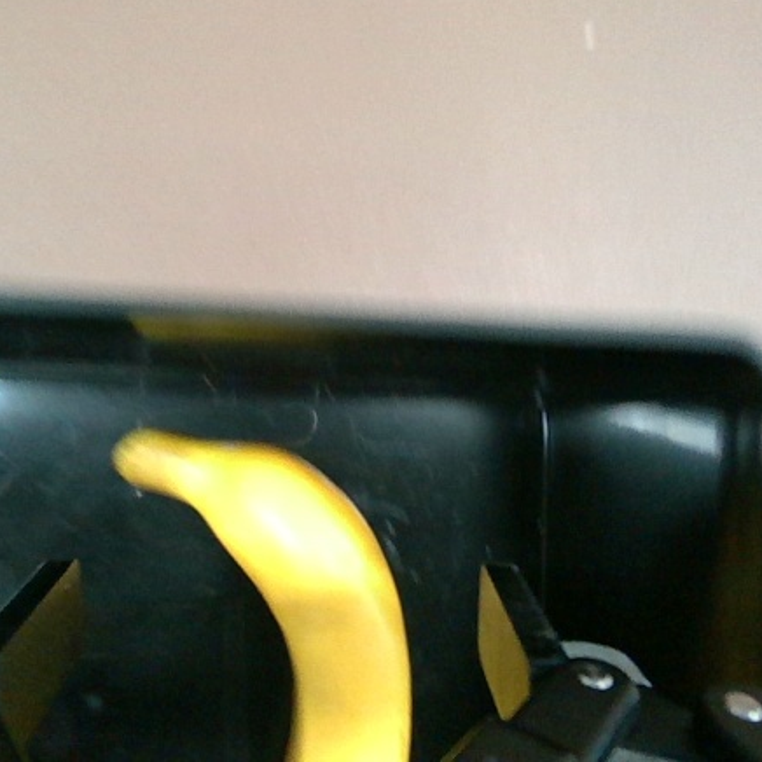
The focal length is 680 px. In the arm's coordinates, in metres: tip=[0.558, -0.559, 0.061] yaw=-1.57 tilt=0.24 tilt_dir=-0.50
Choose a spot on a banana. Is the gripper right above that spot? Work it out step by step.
Banana: pixel (304, 544)
Spot straight below the gripper: (281, 605)
Gap right in the image: about 0.005 m
Gap up in the image: about 0.015 m
Image right, in the arm's axes = (cos(yaw), sin(yaw)) = (cos(-1.57), sin(-1.57)) = (0.001, -1.000)
Image up, in the arm's axes = (-sin(yaw), cos(yaw)) = (1.000, 0.001)
Move = gap right * image right + gap up * image up = 0.005 * (0.001, -1.000) + 0.015 * (1.000, 0.001) = (0.015, -0.005) m
Goal = tip + move = (0.558, -0.559) + (0.015, -0.005) = (0.573, -0.564) m
Distance to move = sqrt(0.015^2 + (-0.005)^2) = 0.016 m
Lined up (within 0.02 m)? 0.016 < 0.02, so yes
